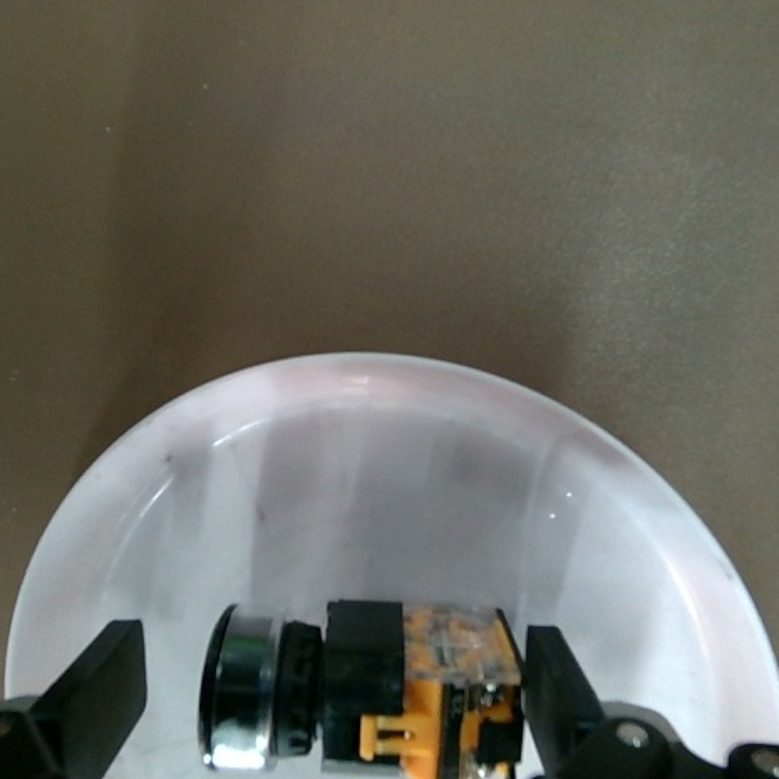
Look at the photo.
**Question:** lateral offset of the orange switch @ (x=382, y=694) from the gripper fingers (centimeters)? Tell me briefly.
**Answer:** Just about 1.0 cm right.

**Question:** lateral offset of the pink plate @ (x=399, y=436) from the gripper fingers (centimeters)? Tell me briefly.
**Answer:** Just about 1.5 cm right.

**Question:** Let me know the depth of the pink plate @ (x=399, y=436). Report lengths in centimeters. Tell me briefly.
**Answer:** 16.0 cm.

